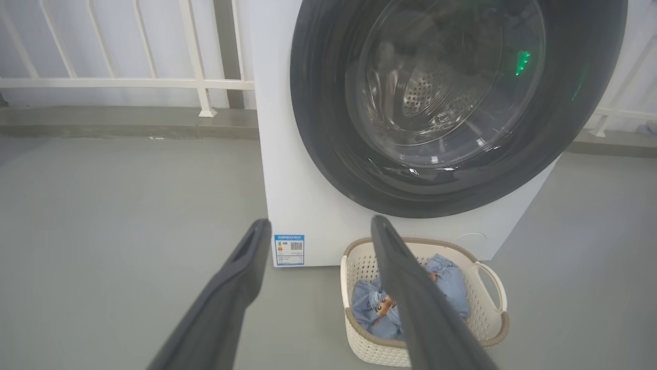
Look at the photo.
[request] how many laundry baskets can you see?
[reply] there is one laundry basket.
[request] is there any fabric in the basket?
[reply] yes, some blue fabric
[request] The spot at (510, 14) is how far from the camera (inches)?
[reply] 13.8 inches
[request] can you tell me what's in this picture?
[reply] a white front-loading washing machine with a dark round door stands on a grey floor, with a cream basket of blue cloth in front of it, white railings behind and two dark gripper fingers reaching in.
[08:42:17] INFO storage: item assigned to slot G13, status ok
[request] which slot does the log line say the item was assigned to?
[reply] the item was assigned to slot G13.
